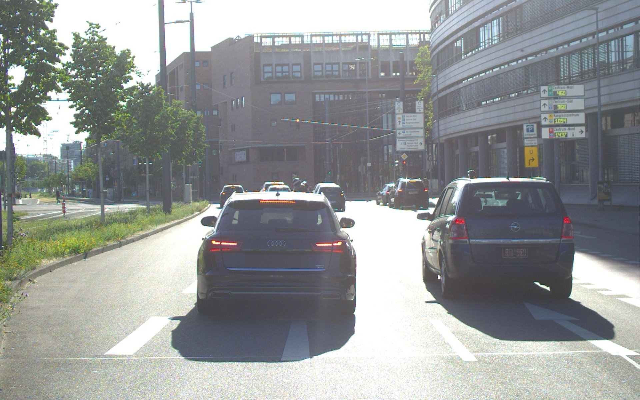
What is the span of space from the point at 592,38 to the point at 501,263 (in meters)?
40.2

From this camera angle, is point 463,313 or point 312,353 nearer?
point 312,353

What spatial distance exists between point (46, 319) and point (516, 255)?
5793 millimetres

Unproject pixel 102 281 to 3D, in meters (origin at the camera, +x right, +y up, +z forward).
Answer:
(-3.43, -1.35, 18.16)

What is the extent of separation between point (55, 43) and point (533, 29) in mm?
41427

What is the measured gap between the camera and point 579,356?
1049cm

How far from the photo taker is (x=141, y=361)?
32.6 ft

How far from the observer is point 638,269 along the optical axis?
20335mm

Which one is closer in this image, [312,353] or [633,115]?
[312,353]

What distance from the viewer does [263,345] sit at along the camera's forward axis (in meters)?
11.0

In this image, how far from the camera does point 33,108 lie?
2300cm

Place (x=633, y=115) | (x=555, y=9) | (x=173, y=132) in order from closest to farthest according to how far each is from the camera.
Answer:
(x=173, y=132) → (x=633, y=115) → (x=555, y=9)

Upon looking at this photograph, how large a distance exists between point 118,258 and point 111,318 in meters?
10.6

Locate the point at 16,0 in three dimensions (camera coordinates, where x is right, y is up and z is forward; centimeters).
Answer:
(-587, 378, 2226)

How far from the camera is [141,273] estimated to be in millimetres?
19899

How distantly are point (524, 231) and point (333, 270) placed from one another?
3.29 m

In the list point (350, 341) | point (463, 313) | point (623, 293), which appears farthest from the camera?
point (623, 293)

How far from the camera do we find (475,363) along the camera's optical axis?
9914 millimetres

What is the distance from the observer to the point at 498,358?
10176 millimetres

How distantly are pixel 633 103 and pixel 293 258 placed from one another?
38.7m

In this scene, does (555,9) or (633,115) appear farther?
(555,9)

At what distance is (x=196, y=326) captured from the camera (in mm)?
12368

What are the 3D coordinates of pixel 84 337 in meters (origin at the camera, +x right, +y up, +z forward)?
(-2.34, -1.41, 11.45)
